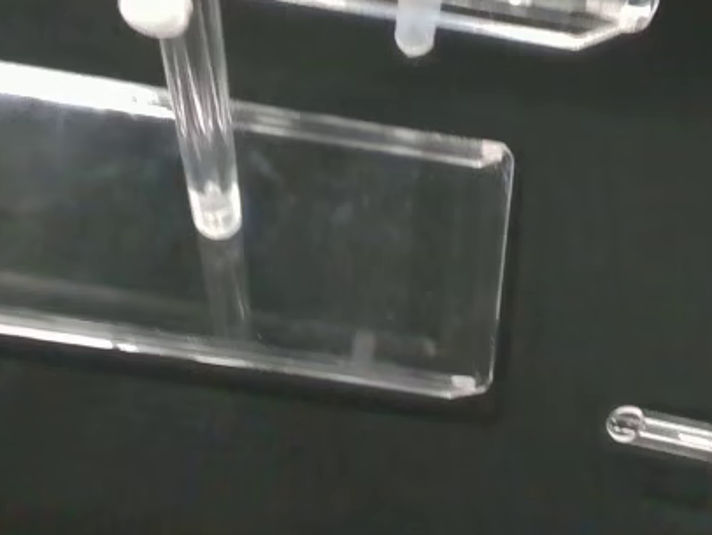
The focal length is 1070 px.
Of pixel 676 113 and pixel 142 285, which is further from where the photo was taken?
pixel 676 113

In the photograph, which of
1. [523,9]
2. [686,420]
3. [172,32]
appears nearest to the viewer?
[523,9]

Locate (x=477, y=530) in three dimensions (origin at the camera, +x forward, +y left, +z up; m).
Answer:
(0.333, -0.038, -0.081)

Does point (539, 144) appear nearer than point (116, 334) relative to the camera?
No

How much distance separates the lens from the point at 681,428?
1.142 ft

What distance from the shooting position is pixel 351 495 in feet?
1.101

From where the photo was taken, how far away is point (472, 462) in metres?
0.342

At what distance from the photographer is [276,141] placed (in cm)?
38.8

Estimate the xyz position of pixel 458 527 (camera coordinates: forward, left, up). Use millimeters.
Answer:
(333, -32, -80)

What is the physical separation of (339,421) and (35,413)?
9.4 cm

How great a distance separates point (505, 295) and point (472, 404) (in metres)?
0.041

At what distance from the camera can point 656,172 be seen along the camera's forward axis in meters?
0.391

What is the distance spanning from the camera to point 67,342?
0.352 m

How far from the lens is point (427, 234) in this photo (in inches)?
14.77

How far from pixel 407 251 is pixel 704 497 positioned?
126mm

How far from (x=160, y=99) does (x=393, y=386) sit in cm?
13.7

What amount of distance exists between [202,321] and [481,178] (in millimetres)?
112

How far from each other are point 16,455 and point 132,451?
3.4 centimetres

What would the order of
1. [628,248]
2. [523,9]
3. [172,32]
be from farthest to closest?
1. [628,248]
2. [172,32]
3. [523,9]

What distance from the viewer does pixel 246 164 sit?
0.383m

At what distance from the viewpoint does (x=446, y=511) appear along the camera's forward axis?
1.098ft

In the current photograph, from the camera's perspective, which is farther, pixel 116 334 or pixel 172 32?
pixel 116 334

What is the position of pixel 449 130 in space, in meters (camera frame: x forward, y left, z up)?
(0.394, -0.035, 0.051)
